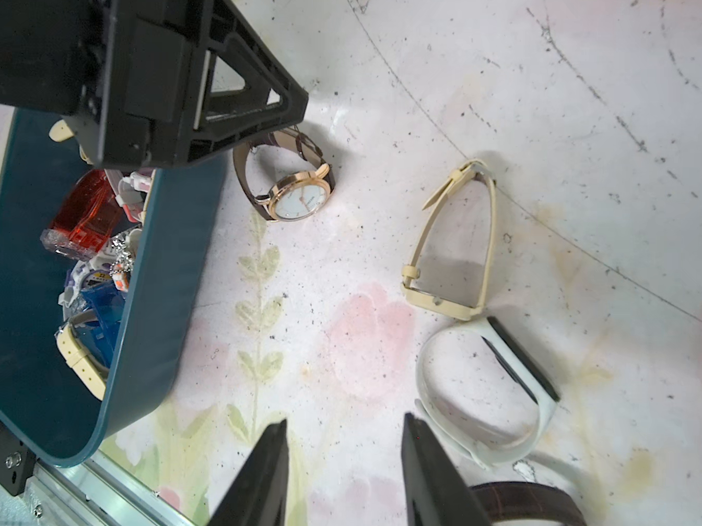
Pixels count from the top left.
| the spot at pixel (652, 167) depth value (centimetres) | 17 |
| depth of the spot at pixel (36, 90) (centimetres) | 11 |
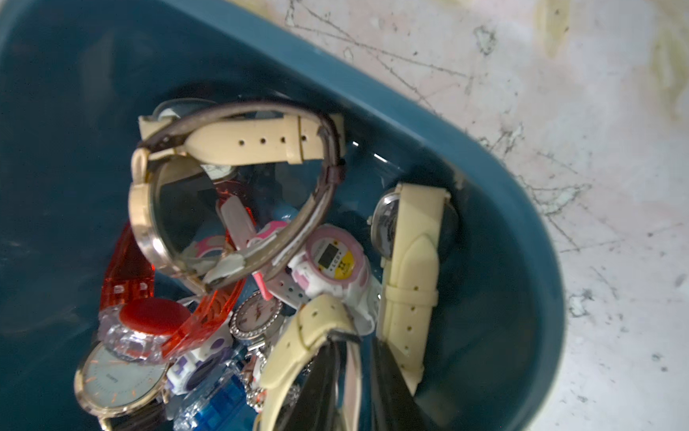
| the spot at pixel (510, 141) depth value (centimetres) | 11 |
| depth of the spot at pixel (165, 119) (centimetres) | 10 |
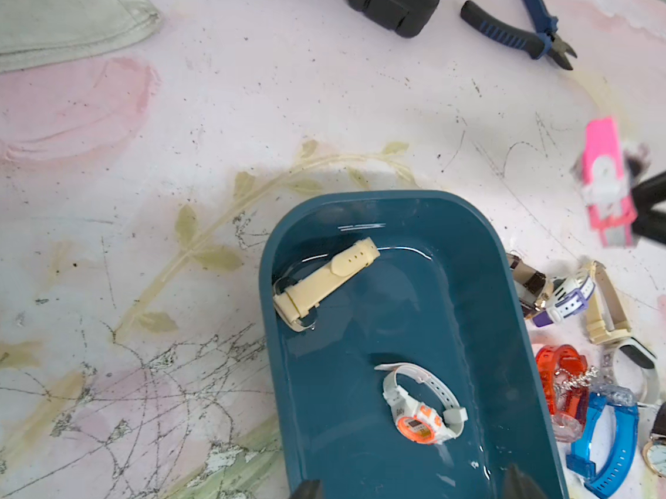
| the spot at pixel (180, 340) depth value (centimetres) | 26 |
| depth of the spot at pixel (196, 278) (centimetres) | 27 |
